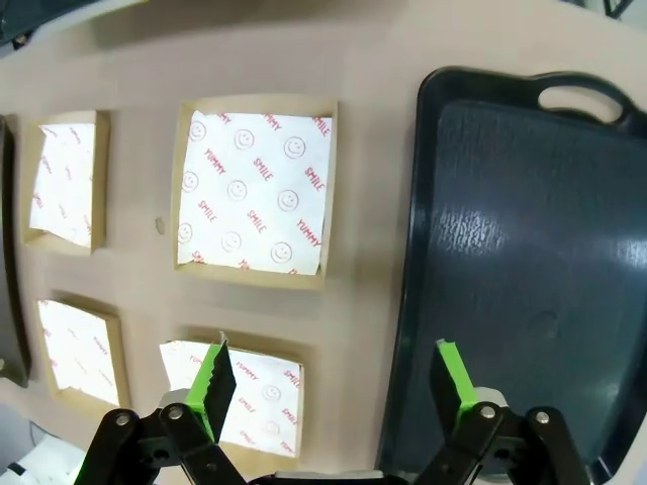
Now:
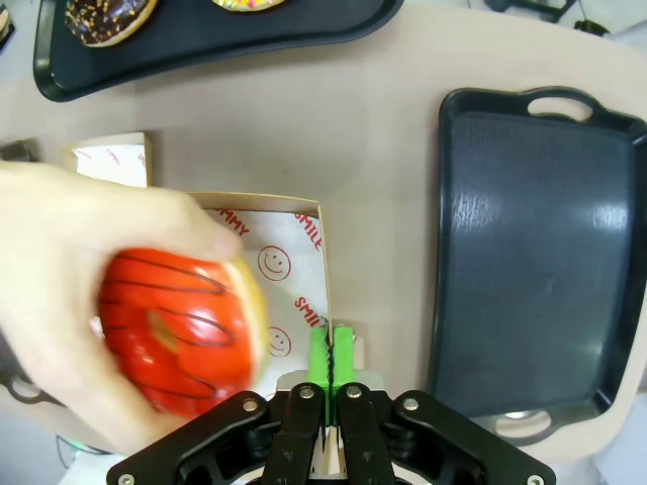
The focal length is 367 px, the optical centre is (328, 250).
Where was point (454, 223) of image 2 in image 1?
[434, 237]
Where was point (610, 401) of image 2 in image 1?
[610, 471]
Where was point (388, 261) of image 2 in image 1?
[347, 276]
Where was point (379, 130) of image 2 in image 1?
[347, 116]
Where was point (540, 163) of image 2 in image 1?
[552, 170]
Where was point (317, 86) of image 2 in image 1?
[280, 63]
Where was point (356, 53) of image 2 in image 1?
[328, 26]
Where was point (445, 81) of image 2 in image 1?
[434, 61]
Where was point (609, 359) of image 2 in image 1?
[618, 420]
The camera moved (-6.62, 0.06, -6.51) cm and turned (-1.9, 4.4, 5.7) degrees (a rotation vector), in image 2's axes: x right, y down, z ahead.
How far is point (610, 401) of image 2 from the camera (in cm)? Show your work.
Match in image 1: (610, 471)
Lens distortion: too large to triangulate
Estimated depth: about 36.5 cm
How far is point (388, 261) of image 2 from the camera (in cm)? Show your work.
Match in image 1: (347, 276)
Lens distortion: small
Without the rotation = (347, 276) rotated by (1.9, -4.4, -5.7) degrees = (321, 263)
Disparity in x = 321 - 388 = -67 px
Pixels from centre = 321 - 328 = -7 px
Depth = (focal length * move right - pixels from centre * move ahead) / disparity = (367 * (-6.62) - (-7) * (-6.51)) / (-67) = (-2429.54 - 45.57) / (-67) = -2475.11 / (-67) = 36.9 cm
